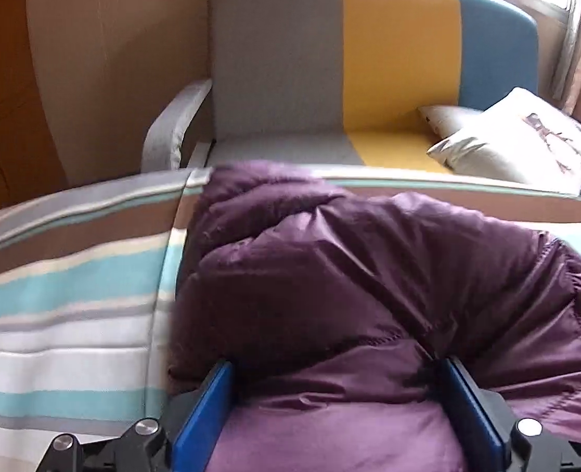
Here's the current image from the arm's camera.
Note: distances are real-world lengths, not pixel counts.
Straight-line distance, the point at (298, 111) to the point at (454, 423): 94.8 cm.
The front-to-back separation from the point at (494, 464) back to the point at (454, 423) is 2.7 cm.
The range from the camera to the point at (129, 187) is 29.2 cm.
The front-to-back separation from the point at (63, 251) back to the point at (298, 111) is 68.1 cm.
